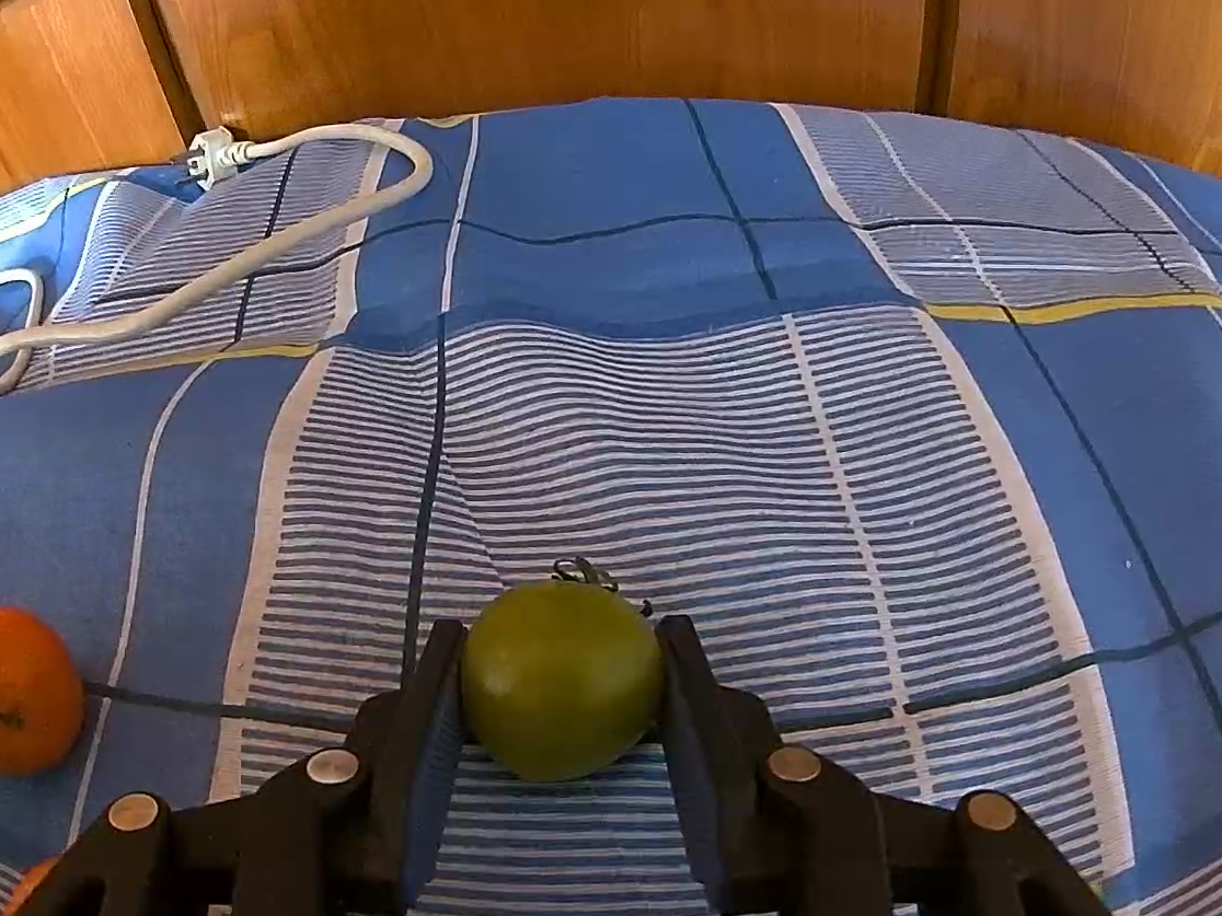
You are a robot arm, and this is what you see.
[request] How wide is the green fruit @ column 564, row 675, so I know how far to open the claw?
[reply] 0.032 meters
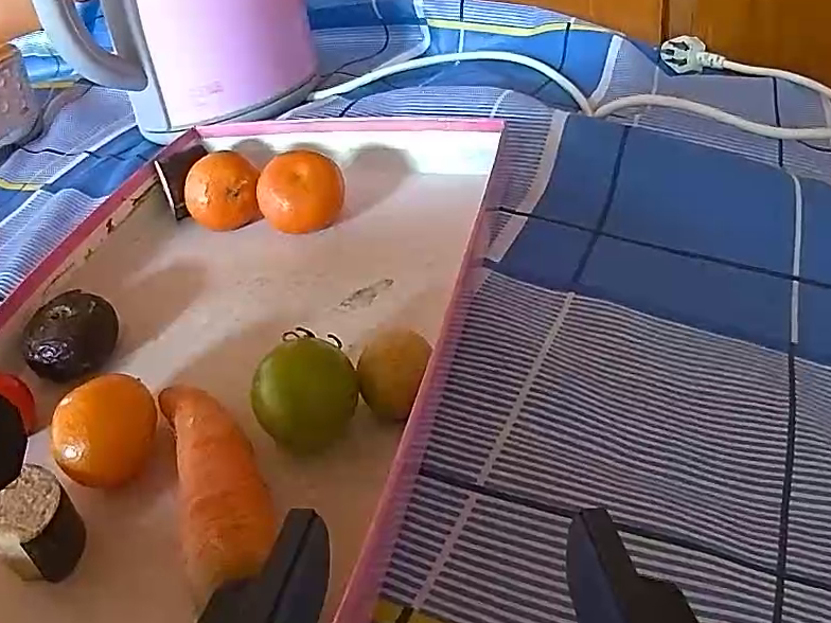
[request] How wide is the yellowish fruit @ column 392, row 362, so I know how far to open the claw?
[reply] 0.021 meters
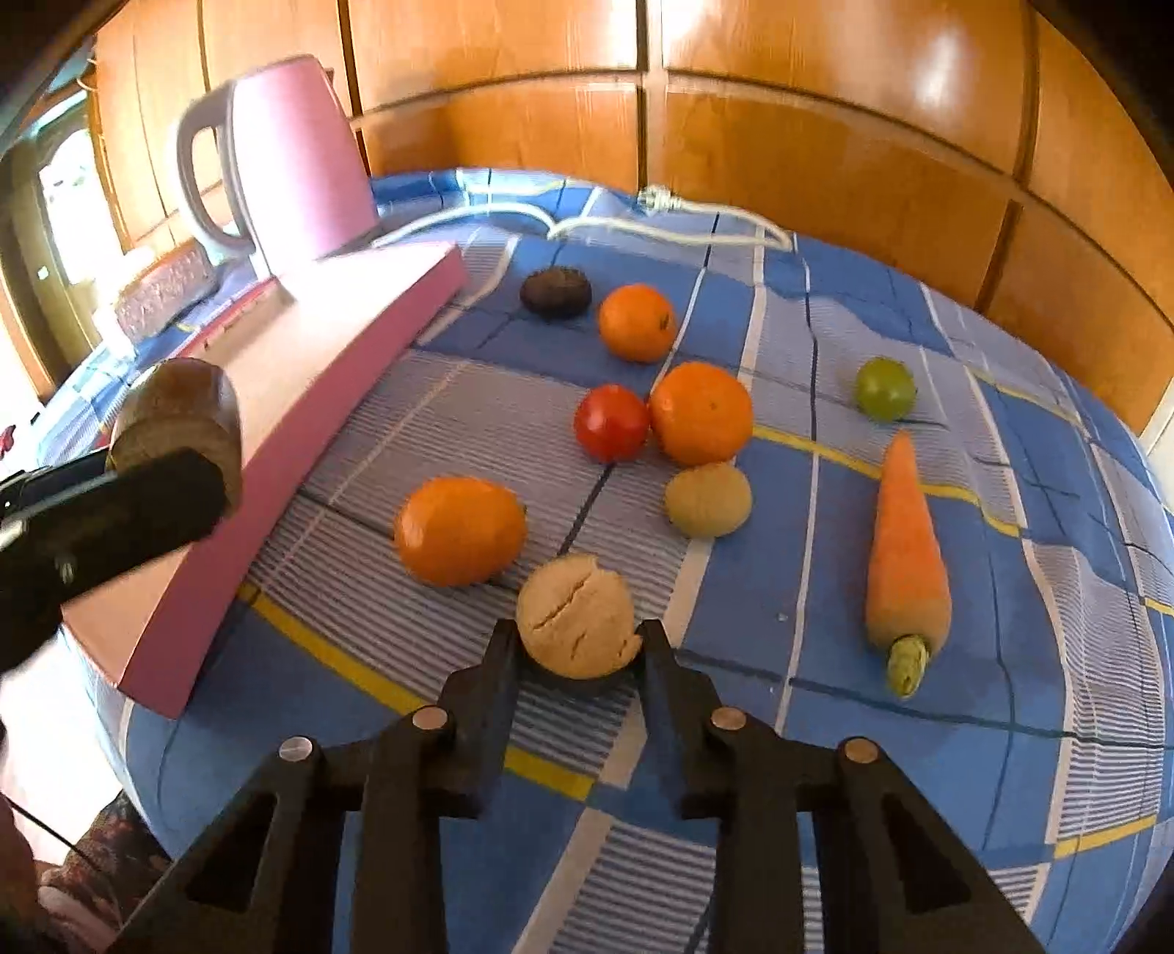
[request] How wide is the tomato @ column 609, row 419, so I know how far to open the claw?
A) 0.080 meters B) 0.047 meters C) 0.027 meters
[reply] C
